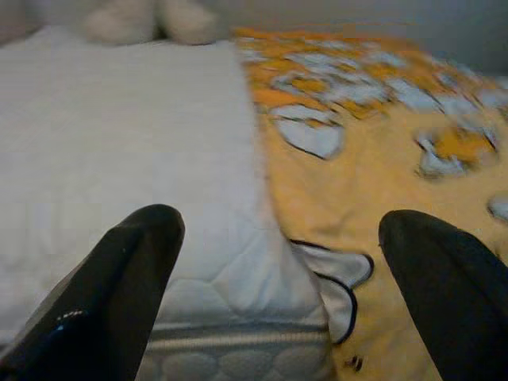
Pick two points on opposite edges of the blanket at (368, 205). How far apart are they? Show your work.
True span ≈ 29.6 cm
Opposite edges: (274, 205), (492, 205)
Apparent span = 492 - 274 = 218 px
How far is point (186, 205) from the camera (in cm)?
42.2
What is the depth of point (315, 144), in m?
0.52
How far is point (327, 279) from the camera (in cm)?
34.6
